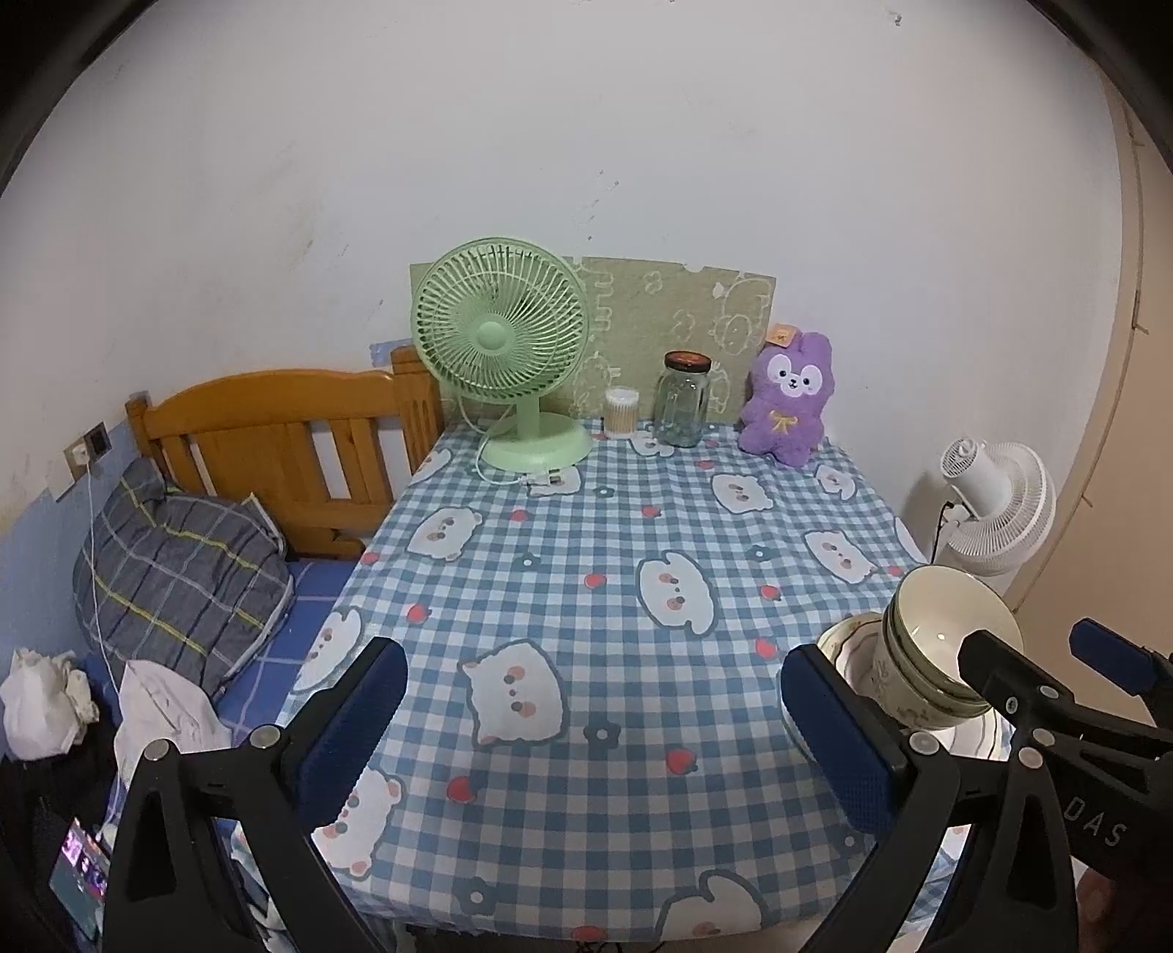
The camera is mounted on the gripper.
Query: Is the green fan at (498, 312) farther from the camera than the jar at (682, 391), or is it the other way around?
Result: the jar
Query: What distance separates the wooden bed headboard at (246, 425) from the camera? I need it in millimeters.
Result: about 742 millimeters
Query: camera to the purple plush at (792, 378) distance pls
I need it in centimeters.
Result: about 62.9 centimeters
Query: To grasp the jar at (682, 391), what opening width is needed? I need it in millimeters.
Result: about 81 millimeters
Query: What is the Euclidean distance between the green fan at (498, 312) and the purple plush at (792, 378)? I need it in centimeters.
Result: about 44.8 centimeters
